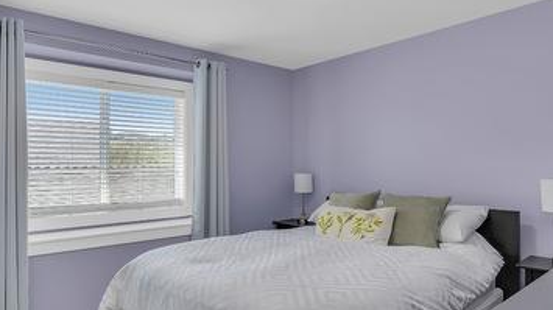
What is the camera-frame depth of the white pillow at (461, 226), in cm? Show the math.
Edges: (442, 221), (485, 220)
Real span across the view: about 30.5 cm
Span in pixels = sqrt((485 - 442)^2 + (221 - 220)^2) = 43 px
Focal length: about 390 px
Depth = focal length * real span / span in pixels = 390 * 30.5 / 43 = 276.6 cm
